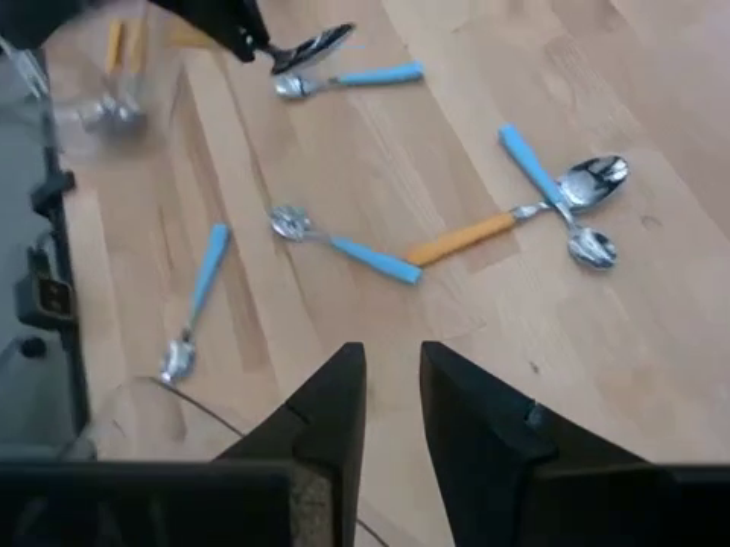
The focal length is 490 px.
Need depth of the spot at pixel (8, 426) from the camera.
1.410 m

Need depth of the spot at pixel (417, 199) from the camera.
0.453 m

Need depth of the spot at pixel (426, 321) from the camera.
0.414 m

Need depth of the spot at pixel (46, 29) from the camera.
0.195 m

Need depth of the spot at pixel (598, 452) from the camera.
0.061 m

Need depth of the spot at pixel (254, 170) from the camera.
0.504 m

